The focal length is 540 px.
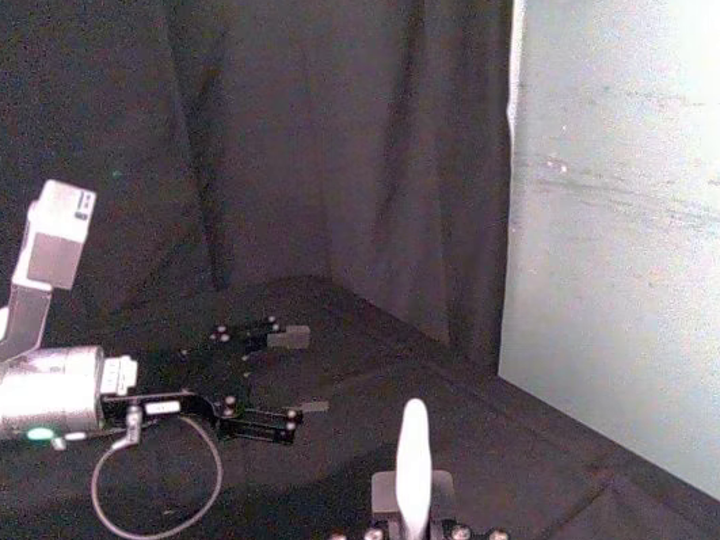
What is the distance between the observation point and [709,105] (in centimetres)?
62.4

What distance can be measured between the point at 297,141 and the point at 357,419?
1.543 ft

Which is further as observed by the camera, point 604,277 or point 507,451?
point 604,277

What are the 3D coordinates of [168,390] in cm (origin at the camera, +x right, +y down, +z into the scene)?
(-13.0, 8.2, 36.3)

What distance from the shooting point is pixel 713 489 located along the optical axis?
0.706 metres

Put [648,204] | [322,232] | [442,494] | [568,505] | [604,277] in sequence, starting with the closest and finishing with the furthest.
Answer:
[442,494] → [568,505] → [648,204] → [604,277] → [322,232]

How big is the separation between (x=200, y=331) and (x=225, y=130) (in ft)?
0.955

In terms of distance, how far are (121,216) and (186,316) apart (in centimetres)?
16.6

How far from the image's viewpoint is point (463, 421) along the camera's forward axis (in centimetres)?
51.4

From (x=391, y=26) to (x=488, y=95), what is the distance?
18.0 centimetres

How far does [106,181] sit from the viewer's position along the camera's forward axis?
2.397 feet

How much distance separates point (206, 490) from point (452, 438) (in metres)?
0.221

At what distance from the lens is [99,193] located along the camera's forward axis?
0.731 metres

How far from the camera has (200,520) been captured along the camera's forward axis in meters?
0.411

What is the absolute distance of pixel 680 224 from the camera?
26.78 inches

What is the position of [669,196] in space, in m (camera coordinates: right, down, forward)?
(0.403, -0.097, 0.685)

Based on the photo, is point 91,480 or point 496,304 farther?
point 496,304

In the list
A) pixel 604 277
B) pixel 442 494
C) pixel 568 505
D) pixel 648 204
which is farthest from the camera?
pixel 604 277

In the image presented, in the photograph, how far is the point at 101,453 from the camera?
49.3 centimetres

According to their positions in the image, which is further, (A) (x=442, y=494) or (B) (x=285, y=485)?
(B) (x=285, y=485)

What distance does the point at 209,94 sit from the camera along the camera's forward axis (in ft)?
2.478

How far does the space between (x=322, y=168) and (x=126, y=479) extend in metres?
0.545

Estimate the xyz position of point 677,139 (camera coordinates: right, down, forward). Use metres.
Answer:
(0.399, -0.165, 0.662)
